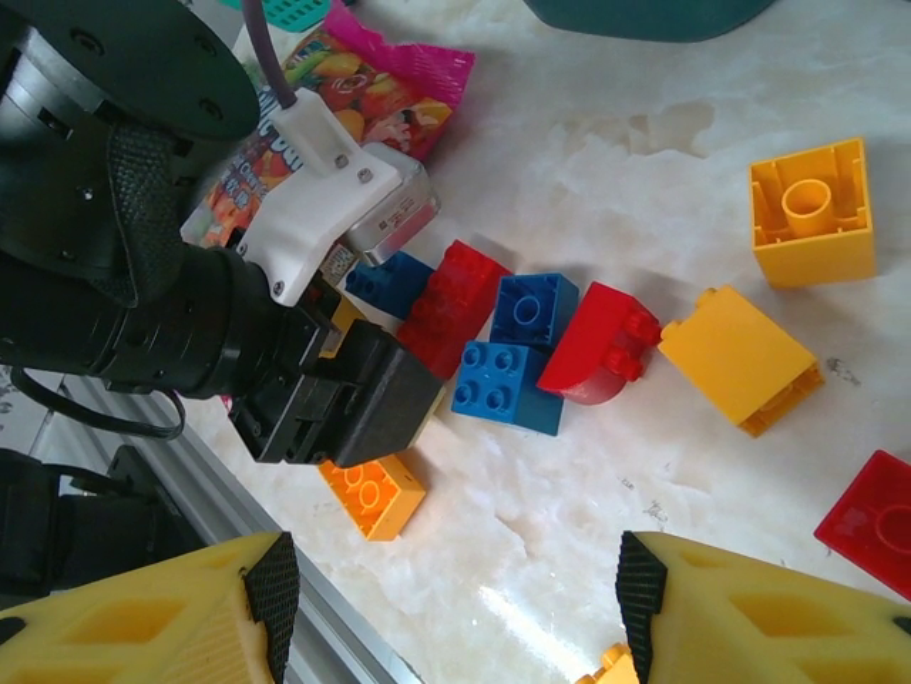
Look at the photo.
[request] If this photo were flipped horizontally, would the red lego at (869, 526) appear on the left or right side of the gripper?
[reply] Left
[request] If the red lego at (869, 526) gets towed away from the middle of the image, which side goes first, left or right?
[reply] Right
